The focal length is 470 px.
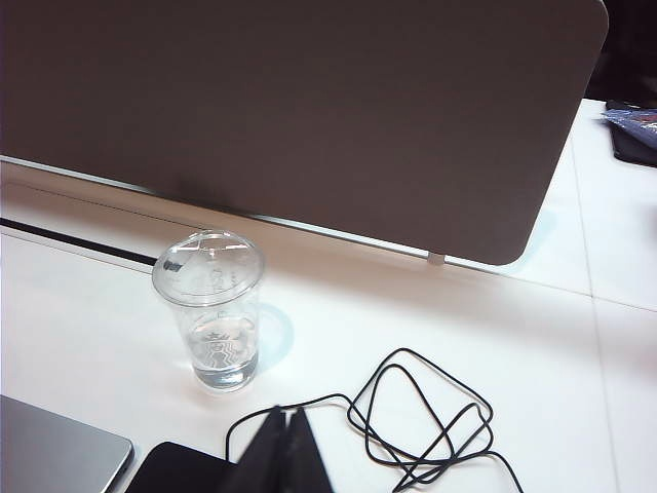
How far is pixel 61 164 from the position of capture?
762mm

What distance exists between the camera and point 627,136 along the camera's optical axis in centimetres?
94.0

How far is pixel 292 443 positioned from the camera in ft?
0.295

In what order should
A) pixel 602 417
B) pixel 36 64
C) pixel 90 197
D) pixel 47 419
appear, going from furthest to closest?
1. pixel 90 197
2. pixel 36 64
3. pixel 602 417
4. pixel 47 419

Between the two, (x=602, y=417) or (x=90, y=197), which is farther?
(x=90, y=197)

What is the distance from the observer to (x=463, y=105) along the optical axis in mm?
482

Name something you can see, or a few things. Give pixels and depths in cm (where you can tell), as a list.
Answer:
- looped black cable [431, 421]
- round logo [221, 350]: 42.9 cm

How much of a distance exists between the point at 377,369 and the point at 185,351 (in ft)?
0.696

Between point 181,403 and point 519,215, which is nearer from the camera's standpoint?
point 181,403

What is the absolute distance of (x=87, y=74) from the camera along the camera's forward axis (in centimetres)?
62.0

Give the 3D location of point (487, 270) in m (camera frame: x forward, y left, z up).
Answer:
(0.635, -0.207, -0.035)

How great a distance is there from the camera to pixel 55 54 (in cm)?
61.6

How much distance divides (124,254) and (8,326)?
0.158 m

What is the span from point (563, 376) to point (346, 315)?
24.6 cm

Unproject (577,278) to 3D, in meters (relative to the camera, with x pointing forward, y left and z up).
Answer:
(0.627, -0.325, -0.045)

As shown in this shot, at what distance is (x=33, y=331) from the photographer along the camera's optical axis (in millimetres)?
534

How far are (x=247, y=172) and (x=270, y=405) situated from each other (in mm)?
316

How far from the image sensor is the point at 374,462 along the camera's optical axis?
0.427m
